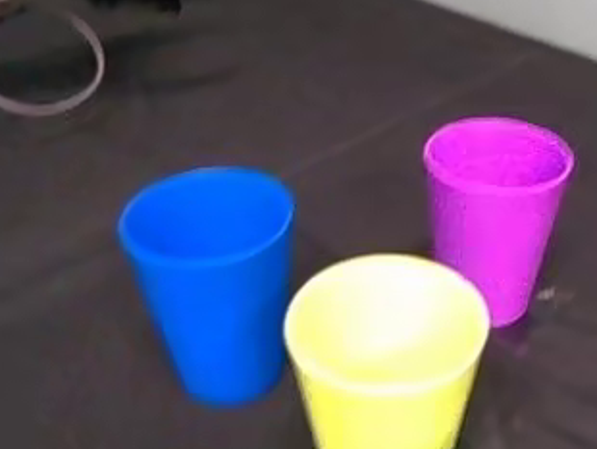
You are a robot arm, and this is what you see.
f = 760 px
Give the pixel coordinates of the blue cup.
[210, 282]
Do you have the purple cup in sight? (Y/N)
Y
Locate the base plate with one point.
No base plate in view
